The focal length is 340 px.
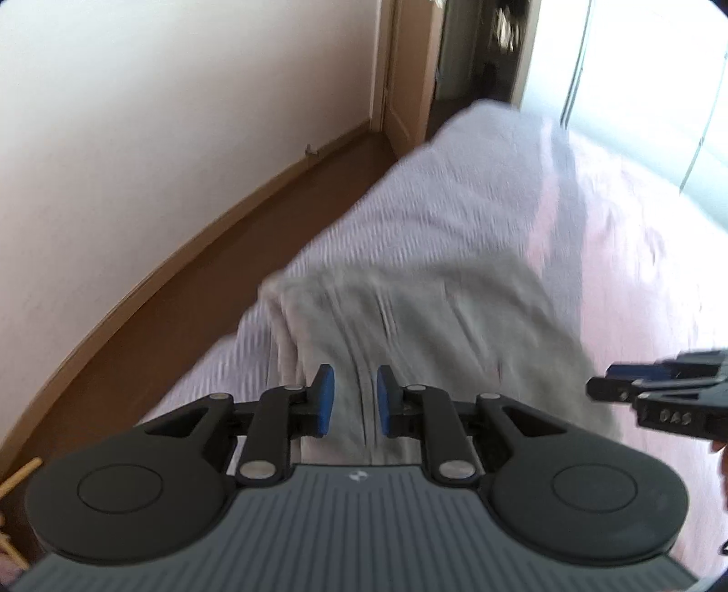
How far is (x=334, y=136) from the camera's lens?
1.641 m

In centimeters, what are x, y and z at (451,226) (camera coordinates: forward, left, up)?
(44.7, -12.9, 9.4)

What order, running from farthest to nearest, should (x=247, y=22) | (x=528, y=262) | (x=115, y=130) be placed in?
(x=247, y=22) > (x=115, y=130) > (x=528, y=262)

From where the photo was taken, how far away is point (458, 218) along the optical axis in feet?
1.512

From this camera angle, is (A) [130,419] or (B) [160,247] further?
(B) [160,247]

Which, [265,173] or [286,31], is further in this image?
[265,173]

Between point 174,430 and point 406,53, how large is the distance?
5.598 feet

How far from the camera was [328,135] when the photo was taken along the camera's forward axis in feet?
5.251

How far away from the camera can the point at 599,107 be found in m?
1.284

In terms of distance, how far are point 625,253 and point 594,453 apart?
0.648m

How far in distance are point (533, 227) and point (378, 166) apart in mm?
1368

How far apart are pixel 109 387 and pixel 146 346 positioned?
0.204m

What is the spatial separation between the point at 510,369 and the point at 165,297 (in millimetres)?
1216

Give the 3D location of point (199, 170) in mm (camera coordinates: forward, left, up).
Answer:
(1052, 555, 437)

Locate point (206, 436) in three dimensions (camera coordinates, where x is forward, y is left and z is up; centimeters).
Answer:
(7.1, 3.6, -3.4)

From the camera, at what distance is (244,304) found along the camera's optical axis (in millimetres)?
1145

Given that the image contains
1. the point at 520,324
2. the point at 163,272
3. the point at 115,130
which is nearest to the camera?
the point at 520,324

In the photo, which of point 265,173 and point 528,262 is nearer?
point 528,262

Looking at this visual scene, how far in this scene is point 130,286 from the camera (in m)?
1.004

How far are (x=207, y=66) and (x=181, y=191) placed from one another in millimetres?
443

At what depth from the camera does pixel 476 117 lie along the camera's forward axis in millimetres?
788

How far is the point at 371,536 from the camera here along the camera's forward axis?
0.045 meters

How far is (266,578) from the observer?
0.116 ft
